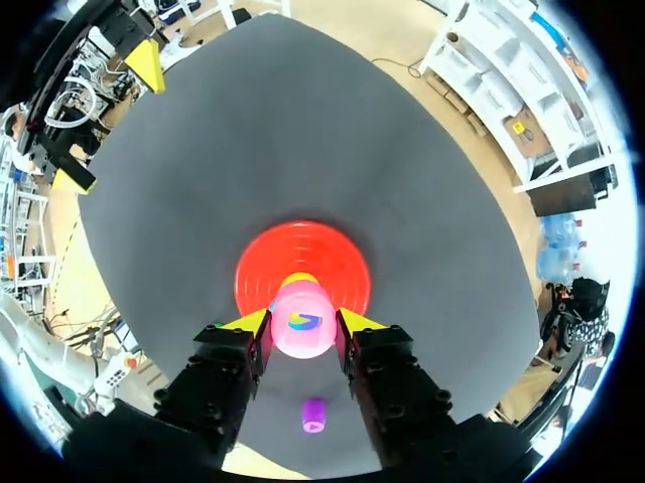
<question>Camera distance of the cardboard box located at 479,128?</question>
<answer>34.4 inches</answer>
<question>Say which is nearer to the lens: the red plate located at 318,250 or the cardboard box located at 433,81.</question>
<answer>The red plate</answer>
